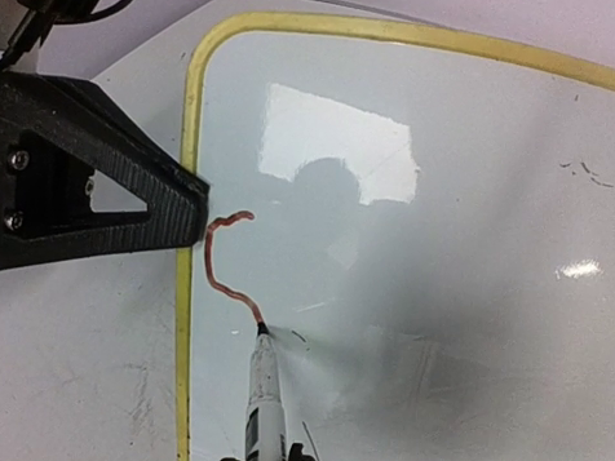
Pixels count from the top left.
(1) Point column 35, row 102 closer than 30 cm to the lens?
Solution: Yes
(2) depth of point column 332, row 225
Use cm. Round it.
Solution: About 13 cm
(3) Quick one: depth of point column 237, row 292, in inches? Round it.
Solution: About 6 in
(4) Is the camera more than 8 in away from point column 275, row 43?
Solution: No
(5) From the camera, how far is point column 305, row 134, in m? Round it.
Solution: About 0.12 m
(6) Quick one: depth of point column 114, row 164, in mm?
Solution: About 122 mm
